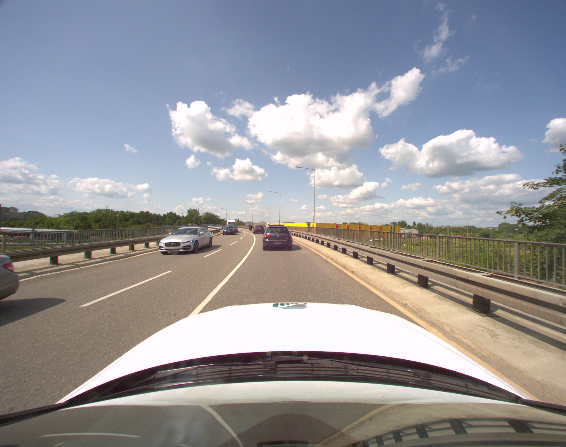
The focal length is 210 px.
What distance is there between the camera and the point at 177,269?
23.9 feet

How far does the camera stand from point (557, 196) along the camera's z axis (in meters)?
8.21

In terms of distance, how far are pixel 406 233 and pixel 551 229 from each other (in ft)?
18.7

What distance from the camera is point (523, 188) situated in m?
9.80

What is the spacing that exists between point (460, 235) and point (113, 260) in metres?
13.5

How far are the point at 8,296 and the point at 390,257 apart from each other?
7.91 m

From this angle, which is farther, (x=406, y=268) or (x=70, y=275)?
(x=70, y=275)

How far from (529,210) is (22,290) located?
52.6 feet

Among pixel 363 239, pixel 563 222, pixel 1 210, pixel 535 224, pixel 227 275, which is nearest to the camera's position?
pixel 227 275

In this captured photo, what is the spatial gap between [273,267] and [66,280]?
6.06m

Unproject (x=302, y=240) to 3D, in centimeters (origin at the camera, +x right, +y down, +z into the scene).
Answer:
(132, 150, 1749)

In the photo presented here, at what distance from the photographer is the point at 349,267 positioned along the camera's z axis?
7.00m

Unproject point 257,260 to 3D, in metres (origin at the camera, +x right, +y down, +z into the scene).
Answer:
(-1.22, 1.57, 8.91)

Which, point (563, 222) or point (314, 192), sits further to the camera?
point (314, 192)

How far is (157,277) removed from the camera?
6167 mm

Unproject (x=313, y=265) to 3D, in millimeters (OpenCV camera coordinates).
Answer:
(959, 1544, 7664)

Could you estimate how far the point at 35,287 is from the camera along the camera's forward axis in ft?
13.9

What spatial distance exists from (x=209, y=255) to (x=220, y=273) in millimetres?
4258

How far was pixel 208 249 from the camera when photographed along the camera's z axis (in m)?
13.0

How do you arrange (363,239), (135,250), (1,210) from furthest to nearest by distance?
1. (1,210)
2. (363,239)
3. (135,250)

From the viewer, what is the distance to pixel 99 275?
21.5 ft

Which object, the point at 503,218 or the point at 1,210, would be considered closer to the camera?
the point at 503,218

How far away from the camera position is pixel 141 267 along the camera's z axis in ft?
25.4
